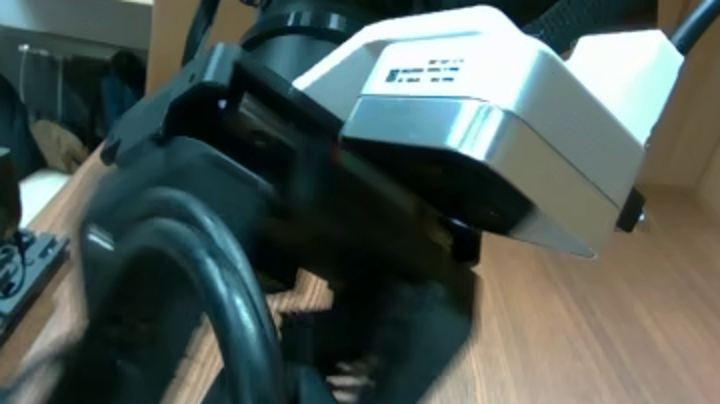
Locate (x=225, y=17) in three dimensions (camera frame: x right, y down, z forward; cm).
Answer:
(-18.5, -25.3, 85.6)

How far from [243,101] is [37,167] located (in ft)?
7.461

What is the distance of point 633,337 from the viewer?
632mm

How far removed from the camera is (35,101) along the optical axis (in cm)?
229.2

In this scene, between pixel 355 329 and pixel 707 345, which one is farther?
pixel 707 345

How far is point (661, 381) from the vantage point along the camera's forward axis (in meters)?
0.586

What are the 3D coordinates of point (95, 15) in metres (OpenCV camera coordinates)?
(-0.990, -0.698, 2.278)

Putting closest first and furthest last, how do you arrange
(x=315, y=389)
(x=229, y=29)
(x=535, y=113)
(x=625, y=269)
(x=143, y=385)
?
(x=315, y=389) < (x=535, y=113) < (x=143, y=385) < (x=625, y=269) < (x=229, y=29)

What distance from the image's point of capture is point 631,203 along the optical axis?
5.36 inches

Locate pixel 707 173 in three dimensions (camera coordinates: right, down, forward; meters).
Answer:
(0.463, -0.042, 0.938)

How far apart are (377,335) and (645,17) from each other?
118 mm

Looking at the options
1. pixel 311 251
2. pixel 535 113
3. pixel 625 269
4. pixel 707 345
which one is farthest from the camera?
pixel 625 269

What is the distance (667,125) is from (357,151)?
0.871 m

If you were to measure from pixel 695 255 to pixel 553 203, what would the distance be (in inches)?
30.00

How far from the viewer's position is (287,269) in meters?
0.188

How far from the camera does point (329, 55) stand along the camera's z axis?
0.549 ft

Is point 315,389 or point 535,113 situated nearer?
point 315,389

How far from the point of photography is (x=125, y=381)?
0.485 ft

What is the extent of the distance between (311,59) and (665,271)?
676 mm

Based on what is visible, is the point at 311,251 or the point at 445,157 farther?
the point at 311,251

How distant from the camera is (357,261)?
17.3cm

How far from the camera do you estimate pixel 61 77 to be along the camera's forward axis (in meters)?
2.236

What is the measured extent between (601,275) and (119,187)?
64.1 centimetres
